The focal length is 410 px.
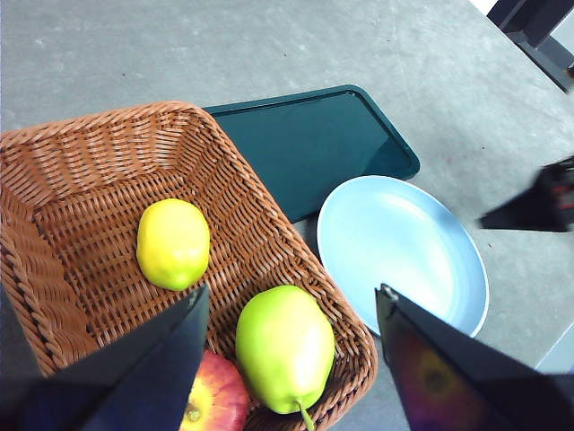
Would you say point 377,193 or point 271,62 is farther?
point 271,62

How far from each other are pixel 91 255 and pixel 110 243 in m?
0.018

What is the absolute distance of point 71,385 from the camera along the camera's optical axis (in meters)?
0.056

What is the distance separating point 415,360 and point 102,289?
0.289 meters

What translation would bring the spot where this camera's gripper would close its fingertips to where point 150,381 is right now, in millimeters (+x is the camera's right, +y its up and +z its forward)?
(-27, -4, -55)

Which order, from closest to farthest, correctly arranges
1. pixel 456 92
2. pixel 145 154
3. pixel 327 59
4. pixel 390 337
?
pixel 390 337, pixel 145 154, pixel 327 59, pixel 456 92

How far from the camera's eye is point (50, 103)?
1.321ft

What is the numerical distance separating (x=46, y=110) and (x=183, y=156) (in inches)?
5.54

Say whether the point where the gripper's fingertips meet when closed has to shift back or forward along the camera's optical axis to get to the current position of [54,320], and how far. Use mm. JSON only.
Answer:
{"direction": "forward", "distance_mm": 120}

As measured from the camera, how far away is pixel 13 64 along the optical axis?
1.350 feet

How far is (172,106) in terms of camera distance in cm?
37.1

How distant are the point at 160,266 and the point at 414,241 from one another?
295 millimetres

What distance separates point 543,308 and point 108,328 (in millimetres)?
474

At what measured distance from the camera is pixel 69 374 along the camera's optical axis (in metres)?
0.070

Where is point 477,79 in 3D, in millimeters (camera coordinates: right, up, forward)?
(335, 249, 747)

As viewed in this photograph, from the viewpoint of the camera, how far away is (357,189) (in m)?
0.466

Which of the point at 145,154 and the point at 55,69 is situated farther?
the point at 55,69

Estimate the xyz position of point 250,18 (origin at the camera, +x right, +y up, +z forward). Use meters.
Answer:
(-0.063, 0.289, 0.599)

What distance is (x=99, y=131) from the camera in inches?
13.35

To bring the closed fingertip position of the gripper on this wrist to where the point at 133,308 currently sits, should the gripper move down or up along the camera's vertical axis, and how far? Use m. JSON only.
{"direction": "down", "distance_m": 0.045}

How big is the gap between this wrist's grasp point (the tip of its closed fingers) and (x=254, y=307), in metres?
0.155

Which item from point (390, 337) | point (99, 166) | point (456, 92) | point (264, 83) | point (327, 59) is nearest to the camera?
point (390, 337)

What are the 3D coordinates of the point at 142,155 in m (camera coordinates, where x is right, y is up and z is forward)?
(-0.140, 0.056, 0.377)

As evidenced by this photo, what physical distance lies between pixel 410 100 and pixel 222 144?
1.238 ft

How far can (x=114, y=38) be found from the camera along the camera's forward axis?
1.579ft

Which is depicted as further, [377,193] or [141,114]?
[377,193]

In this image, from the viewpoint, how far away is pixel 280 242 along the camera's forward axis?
34.3 centimetres
